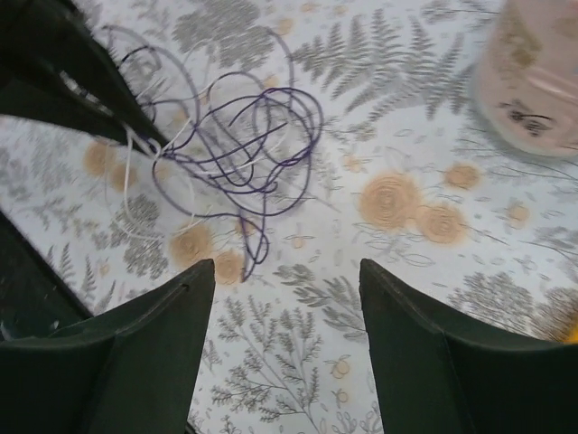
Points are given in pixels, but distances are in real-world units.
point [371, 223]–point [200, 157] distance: 16.7 cm.
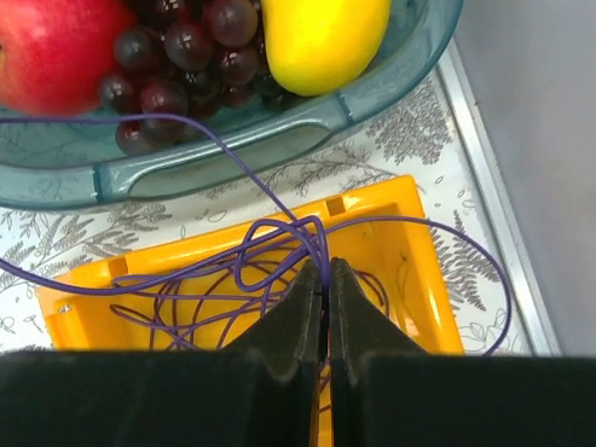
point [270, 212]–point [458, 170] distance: 11.4 cm.
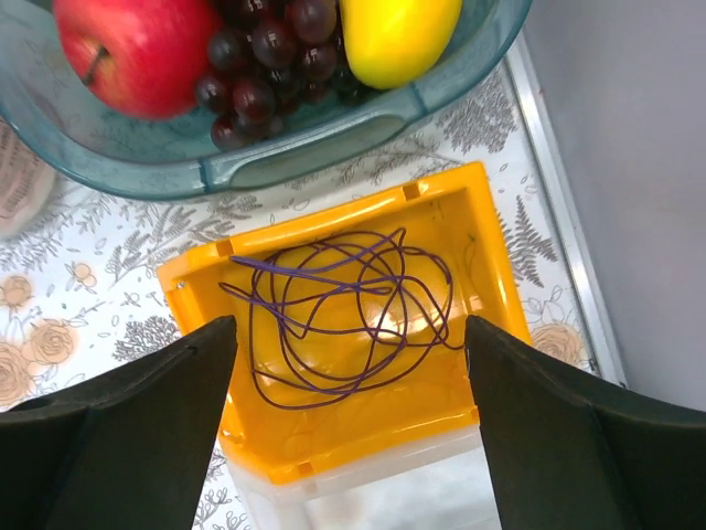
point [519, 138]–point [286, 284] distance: 17.4 cm.
